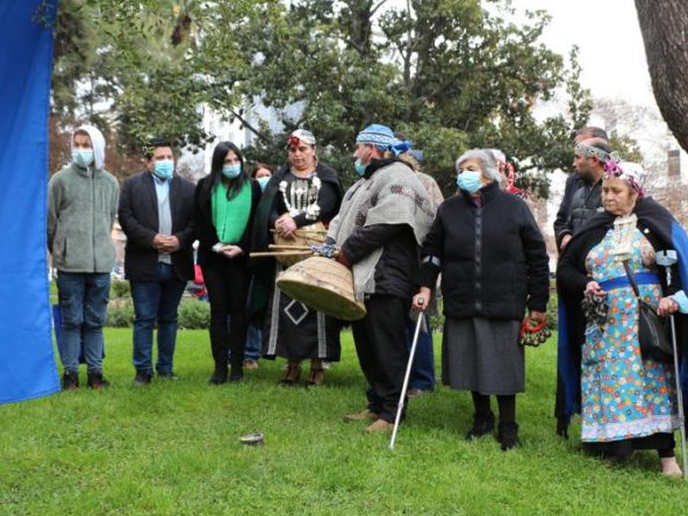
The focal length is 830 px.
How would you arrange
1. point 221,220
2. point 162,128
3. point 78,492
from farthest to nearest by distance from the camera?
point 162,128 → point 221,220 → point 78,492

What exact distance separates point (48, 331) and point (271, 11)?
3.45 meters

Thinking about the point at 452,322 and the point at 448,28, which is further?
the point at 448,28

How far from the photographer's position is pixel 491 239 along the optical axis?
5.75m

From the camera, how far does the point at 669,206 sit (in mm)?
43351

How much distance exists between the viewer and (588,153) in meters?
6.08

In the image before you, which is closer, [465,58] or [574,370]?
[574,370]

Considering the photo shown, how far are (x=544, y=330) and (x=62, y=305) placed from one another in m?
4.22

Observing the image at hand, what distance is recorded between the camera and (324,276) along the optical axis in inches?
232

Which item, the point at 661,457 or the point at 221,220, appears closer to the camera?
the point at 661,457

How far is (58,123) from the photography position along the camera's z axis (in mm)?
26061

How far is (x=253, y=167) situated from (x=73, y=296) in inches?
125

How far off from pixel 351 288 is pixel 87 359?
2838 mm

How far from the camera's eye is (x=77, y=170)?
7401 mm

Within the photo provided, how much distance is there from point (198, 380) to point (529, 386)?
315cm

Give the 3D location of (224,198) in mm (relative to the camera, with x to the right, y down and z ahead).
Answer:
(-1129, -569, 7882)

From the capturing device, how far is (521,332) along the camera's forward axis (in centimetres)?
574

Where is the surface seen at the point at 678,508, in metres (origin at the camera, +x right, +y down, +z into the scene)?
(1.84, 1.38, 4.50)

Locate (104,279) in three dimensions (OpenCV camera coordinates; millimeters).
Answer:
(-2138, 191, 7442)

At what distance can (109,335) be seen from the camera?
43.0 ft

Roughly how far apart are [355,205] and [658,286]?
2333 mm

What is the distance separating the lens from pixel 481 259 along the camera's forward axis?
5.75 metres

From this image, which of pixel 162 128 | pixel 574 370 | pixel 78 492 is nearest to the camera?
pixel 78 492
